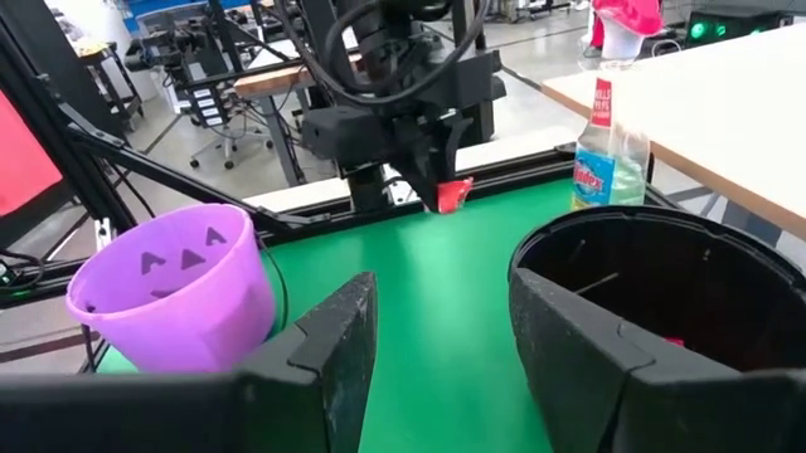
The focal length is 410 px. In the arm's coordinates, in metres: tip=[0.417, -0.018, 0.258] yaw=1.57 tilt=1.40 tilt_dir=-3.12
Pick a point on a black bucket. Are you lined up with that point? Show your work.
Black bucket: pixel (659, 306)
Going straight down, the gripper lands: below the picture
Offset right in the picture ≈ 0.181 m
Offset up in the picture ≈ 0.183 m
Picture right, in the arm's axes = (cos(yaw), sin(yaw)) = (cos(1.57), sin(1.57)) = (0.001, 1.000)
Picture up, in the arm's axes = (-sin(yaw), cos(yaw)) = (-1.000, 0.001)
Move = offset right × picture right + offset up × picture up = 0.181 × (0.001, 1.000) + 0.183 × (-1.000, 0.001) = (-0.183, 0.181) m
Goal = tip + move = (0.417, -0.018) + (-0.183, 0.181) = (0.234, 0.163) m
Distance to move = √((-0.183)² + 0.181²) = 0.257 m
Lined up (within 0.02 m)? 0.257 ≥ 0.02, so no
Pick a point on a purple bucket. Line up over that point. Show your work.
Purple bucket: pixel (153, 312)
Going straight down, the gripper lands: below the picture
Offset right in the picture ≈ -0.241 m
Offset up in the picture ≈ 0.168 m
Picture right, in the arm's axes = (cos(yaw), sin(yaw)) = (cos(1.57), sin(1.57)) = (0.001, 1.000)
Picture up, in the arm's axes = (-sin(yaw), cos(yaw)) = (-1.000, 0.001)
Move = offset right × picture right + offset up × picture up = -0.241 × (0.001, 1.000) + 0.168 × (-1.000, 0.001) = (-0.168, -0.241) m
Goal = tip + move = (0.417, -0.018) + (-0.168, -0.241) = (0.249, -0.259) m
Distance to move = √((-0.168)² + (-0.241)²) = 0.294 m
Lined up before moving (within 0.02 m)? 0.294 ≥ 0.02, so no
